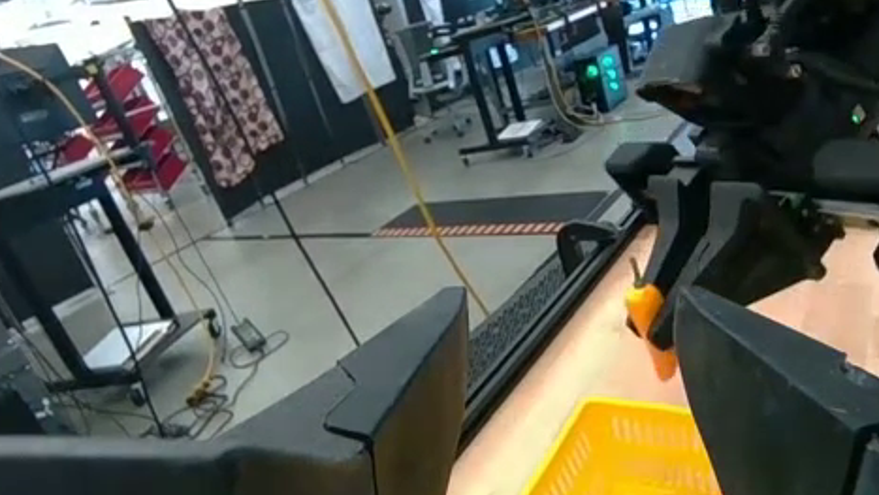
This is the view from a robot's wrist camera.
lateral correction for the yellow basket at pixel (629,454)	right
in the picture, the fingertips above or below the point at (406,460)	above
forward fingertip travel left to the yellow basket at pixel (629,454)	20.2 cm
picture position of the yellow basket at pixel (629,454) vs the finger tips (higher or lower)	lower
